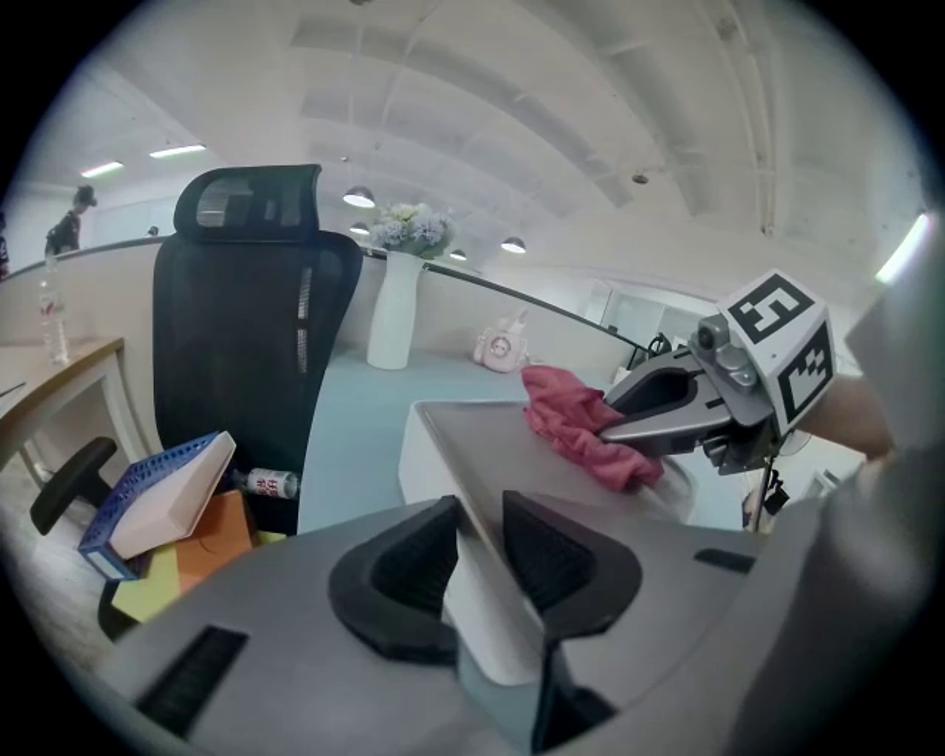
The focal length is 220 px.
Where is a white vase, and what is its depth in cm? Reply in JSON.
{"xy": [392, 324], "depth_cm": 43.1}
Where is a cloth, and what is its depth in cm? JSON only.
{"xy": [566, 411], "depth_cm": 16.9}
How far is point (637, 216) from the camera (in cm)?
271.9
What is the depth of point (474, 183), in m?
3.331
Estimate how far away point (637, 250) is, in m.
2.852
